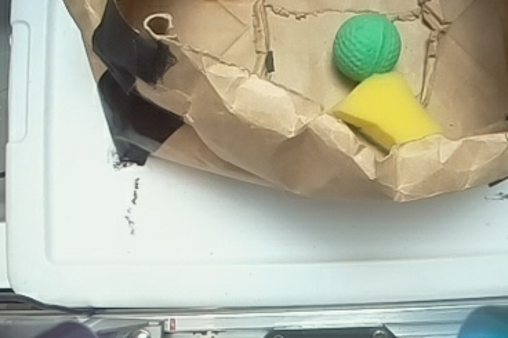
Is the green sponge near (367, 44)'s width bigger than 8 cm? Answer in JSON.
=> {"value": false}
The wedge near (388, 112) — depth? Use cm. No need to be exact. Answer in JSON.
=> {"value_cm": 26}
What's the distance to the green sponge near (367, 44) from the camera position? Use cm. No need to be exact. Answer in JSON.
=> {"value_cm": 26}
